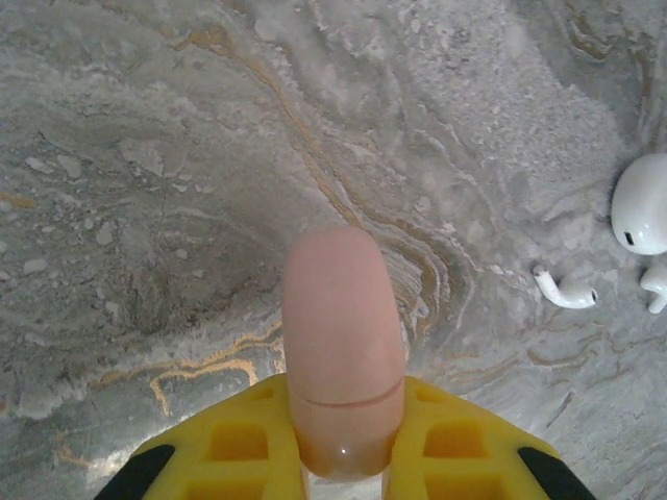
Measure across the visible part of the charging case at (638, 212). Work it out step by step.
True span ~ 4.5 cm
Endpoints: (638, 159), (638, 253)
Apparent span = 253 - 159 = 94 px
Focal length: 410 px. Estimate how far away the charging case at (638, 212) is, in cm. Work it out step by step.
Distance = focal length * true span / apparent span = 410 * 4.5 / 94 = 19.6 cm
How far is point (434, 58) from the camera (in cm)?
13.6
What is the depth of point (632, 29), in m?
0.187
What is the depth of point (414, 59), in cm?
13.2
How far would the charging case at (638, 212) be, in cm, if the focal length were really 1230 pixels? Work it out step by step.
Distance = focal length * true span / apparent span = 1230 * 4.5 / 94 = 58.9 cm
